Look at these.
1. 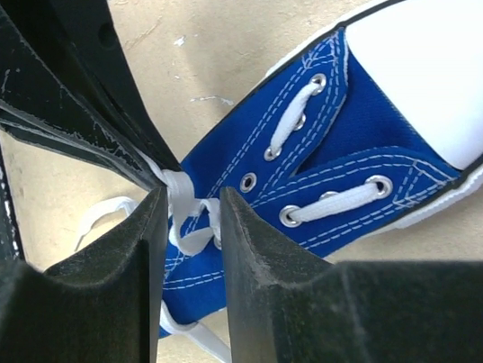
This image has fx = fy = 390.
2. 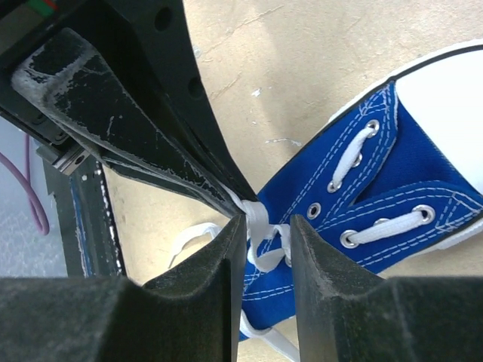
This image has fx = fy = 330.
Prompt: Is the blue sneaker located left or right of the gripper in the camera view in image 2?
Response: right

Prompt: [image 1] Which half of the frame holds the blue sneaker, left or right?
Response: right

